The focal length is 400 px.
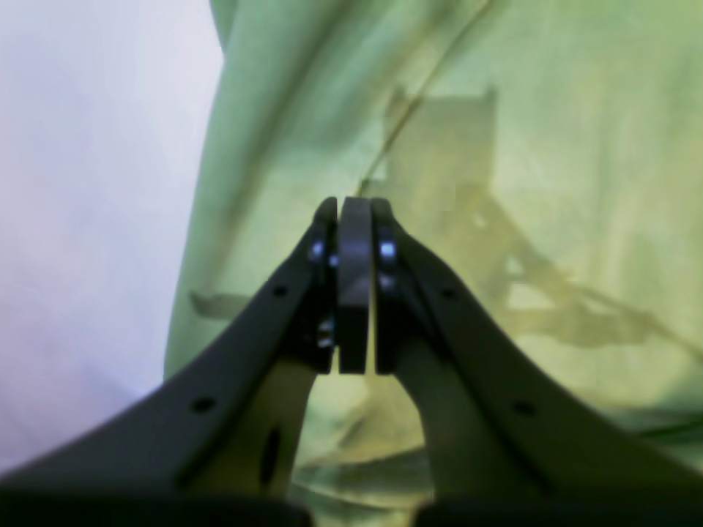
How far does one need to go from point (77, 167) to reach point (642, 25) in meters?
0.222

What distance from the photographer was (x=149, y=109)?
0.532 feet

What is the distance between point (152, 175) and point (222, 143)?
3.7 centimetres

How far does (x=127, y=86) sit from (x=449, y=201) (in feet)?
0.441

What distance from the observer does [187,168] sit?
0.167 metres

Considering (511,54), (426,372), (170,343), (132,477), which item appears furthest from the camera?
(170,343)

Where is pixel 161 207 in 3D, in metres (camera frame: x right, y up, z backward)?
(-0.082, 0.024, -0.176)

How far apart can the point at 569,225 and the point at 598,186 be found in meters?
0.017

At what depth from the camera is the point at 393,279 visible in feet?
0.295

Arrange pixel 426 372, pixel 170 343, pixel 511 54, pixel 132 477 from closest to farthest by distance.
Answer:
pixel 132 477, pixel 426 372, pixel 511 54, pixel 170 343

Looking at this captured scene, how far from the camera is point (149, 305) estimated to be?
19.5 centimetres

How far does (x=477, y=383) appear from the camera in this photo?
6.0 cm

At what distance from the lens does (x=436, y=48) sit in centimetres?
13.9

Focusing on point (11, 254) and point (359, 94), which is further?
point (11, 254)

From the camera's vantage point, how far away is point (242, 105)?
0.153m

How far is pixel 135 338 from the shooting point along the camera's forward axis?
204 mm

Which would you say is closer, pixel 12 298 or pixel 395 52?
pixel 395 52

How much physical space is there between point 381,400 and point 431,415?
113 millimetres

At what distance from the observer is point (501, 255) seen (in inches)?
6.17

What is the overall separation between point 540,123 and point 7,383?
30.7cm

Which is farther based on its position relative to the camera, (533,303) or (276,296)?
(533,303)

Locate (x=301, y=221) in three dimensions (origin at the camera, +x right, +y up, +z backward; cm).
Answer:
(-2.1, 1.8, -16.8)

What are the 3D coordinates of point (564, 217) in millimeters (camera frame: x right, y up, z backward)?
(79, 17, -147)
